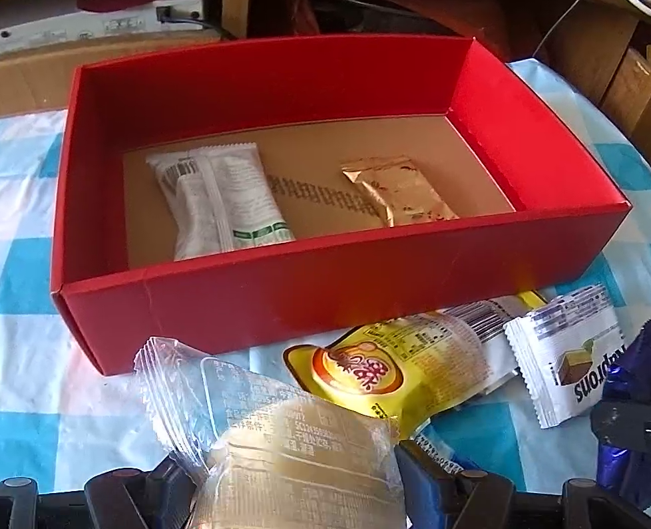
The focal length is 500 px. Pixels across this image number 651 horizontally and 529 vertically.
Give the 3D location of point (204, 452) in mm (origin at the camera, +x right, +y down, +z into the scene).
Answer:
(-30, 46, 115)

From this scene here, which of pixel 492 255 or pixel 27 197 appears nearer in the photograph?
pixel 492 255

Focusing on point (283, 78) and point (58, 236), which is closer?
point (58, 236)

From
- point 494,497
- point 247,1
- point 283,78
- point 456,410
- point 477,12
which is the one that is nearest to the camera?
point 494,497

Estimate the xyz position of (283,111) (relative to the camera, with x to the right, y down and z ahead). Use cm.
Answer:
(-2.8, -10.9, 34.0)

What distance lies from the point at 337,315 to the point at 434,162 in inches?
6.26

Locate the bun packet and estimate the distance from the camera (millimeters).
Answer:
(298, 485), 113 millimeters

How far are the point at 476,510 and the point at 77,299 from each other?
0.150m

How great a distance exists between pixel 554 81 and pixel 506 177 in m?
0.158

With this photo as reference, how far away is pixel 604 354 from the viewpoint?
0.231m

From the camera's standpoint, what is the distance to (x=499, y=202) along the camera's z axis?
32.0 centimetres

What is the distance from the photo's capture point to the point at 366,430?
13.1 cm

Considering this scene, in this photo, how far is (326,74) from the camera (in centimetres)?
32.9

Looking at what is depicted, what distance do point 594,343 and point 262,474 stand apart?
0.196 metres

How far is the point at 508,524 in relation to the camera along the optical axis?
76mm

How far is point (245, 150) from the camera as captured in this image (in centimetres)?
30.2

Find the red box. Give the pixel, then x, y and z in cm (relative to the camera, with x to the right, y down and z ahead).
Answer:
(337, 287), at (0.5, 1.0, 21.3)

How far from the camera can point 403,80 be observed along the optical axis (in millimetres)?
351

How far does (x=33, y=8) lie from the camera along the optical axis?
34.0cm
